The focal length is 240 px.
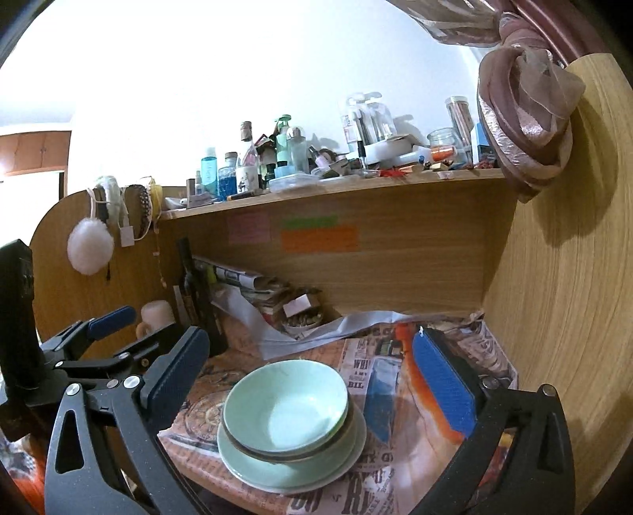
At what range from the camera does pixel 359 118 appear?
452 millimetres

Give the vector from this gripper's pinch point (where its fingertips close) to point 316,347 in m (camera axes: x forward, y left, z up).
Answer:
(0.390, -0.020, -0.153)

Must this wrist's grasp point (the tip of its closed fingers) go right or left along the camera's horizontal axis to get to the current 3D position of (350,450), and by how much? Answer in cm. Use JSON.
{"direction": "right", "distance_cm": 4.7}

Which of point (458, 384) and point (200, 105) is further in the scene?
point (200, 105)

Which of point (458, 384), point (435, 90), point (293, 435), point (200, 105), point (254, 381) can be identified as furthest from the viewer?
point (200, 105)

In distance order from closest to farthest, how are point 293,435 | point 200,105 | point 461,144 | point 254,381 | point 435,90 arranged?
point 293,435 < point 254,381 < point 461,144 < point 435,90 < point 200,105

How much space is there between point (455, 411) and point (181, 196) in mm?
713

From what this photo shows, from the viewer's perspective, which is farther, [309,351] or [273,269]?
[273,269]

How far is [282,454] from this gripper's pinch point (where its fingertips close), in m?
0.147

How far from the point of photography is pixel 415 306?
546 mm

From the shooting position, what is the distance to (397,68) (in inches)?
17.21

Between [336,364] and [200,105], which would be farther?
[200,105]

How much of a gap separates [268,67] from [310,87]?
0.171 metres

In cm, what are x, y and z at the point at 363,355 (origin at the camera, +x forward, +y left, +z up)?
(46.8, -11.7, -19.3)

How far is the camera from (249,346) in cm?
51.2

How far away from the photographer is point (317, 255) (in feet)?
2.004

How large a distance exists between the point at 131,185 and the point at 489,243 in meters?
0.818

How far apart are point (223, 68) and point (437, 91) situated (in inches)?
26.12

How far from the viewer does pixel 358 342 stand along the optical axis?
51.9 cm

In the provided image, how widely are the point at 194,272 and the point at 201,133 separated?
48.4 centimetres

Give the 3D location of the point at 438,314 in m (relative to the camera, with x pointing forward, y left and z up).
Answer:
(0.526, -0.322, -0.129)

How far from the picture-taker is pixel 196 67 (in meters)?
0.623

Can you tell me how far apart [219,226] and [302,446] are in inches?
25.52

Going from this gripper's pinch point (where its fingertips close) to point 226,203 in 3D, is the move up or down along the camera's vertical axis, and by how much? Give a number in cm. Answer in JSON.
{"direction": "up", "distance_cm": 14.5}

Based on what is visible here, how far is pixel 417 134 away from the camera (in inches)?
18.54

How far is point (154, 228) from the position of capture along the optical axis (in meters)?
0.507

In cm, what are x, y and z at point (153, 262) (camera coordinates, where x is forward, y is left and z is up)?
(51.5, 37.7, 0.0)
